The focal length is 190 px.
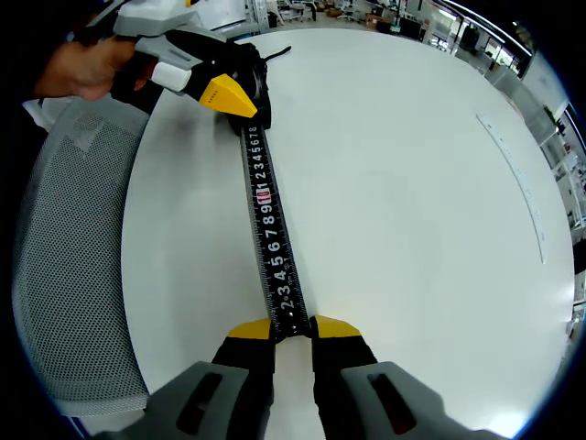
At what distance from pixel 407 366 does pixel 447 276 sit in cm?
8.3

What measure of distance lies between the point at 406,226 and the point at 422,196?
0.124ft

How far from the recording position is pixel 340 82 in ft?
0.681

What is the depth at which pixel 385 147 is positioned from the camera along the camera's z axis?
168 mm

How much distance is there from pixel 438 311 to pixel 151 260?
10.27 inches

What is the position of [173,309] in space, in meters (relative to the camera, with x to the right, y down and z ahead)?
(-0.105, 0.071, 0.131)

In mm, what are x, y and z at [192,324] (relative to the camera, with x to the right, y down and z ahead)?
(-84, 80, 127)

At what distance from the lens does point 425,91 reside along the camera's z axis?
0.682 feet

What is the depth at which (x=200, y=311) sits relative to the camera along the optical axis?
0.428 ft

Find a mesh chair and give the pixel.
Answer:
[79, 257]

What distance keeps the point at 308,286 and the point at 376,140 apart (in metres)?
0.154

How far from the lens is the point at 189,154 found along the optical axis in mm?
181

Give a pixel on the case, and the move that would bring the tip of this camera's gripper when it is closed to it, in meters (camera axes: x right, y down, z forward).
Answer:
[246, 69], offset (-0.047, -0.199, -0.002)

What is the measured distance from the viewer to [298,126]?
18.1cm

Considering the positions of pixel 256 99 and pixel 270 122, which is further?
pixel 270 122

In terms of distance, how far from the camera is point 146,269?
14.3cm

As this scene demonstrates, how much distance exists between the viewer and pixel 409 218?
0.474 ft

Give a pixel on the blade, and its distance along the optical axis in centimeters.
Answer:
(270, 247), 12.8 centimeters

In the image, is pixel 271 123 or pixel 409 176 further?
pixel 271 123

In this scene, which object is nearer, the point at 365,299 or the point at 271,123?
the point at 365,299
